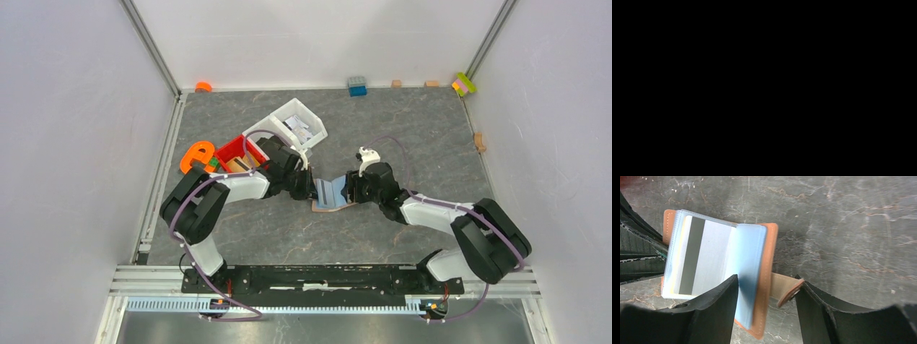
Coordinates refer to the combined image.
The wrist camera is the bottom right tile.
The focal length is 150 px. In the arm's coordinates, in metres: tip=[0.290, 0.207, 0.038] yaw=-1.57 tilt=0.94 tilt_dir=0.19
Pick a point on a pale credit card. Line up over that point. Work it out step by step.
Pale credit card: at (709, 258)
Spot straight below the gripper: (766, 277)
Gap right in the picture ≈ -0.065 m
Gap up in the picture ≈ 0.020 m
Picture right, in the arm's axes = (cos(yaw), sin(yaw)) = (cos(-1.57), sin(-1.57)) = (0.001, -1.000)
Picture up, in the arm's axes = (-sin(yaw), cos(yaw)) = (1.000, 0.001)
Move = gap right · picture right + gap up · picture up = -0.065 · (0.001, -1.000) + 0.020 · (1.000, 0.001) = (0.020, 0.065) m
Target = tip + move = (0.290, 0.207) + (0.020, 0.065) = (0.310, 0.272) m
Length of the move = √(0.020² + 0.065²) = 0.068 m
Already lined up (within 0.02 m)? 0.068 ≥ 0.02, so no
